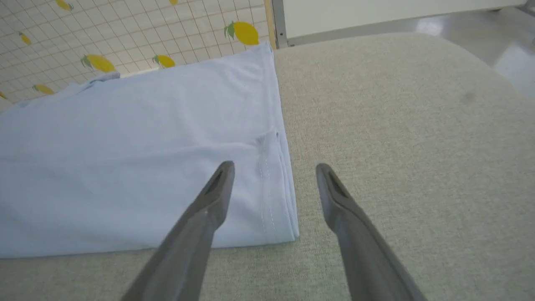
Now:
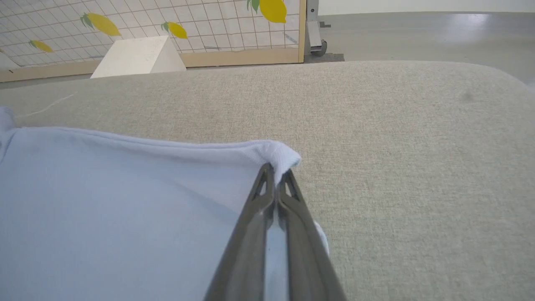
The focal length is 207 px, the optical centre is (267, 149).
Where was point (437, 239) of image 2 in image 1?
[368, 122]
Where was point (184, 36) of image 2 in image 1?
[173, 65]
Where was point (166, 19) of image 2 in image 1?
[157, 53]
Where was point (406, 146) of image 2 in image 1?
[342, 77]
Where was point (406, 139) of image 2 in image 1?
[342, 74]
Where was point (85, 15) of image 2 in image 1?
[85, 56]
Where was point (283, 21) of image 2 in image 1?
[256, 42]
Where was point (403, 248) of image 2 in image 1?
[342, 130]
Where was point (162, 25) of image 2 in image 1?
[153, 58]
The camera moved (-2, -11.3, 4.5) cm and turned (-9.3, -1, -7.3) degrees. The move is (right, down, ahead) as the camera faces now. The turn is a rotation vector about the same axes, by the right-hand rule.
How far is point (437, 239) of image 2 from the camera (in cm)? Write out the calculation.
Same point in image 1: (368, 122)
Lens distortion: small
Corrected for the turn = (368, 122) rotated by (9.3, 1, 7.3) degrees = (381, 101)
Shift in y = 101 - 239 = -138 px
Pixels from centre = 101 - 149 = -48 px
Depth = (focal length × move down - pixels from centre × move ahead) / shift = (207 × (-11.3) - (-48) × 4.5) / (-138) = (-2339.1 - (-216)) / (-138) = -2123.1 / (-138) = 15.4 cm
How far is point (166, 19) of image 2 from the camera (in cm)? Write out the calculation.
Same point in image 1: (157, 53)
Lens distortion: small
Corrected for the turn = (157, 53) rotated by (9.3, 1, 7.3) degrees = (167, -5)
Shift in y = -5 - 19 = -24 px
Pixels from centre = -5 - 149 = -154 px
Depth = (focal length × move down - pixels from centre × move ahead) / shift = (207 × (-11.3) - (-154) × 4.5) / (-24) = (-2339.1 - (-693)) / (-24) = -1646.1 / (-24) = 68.6 cm
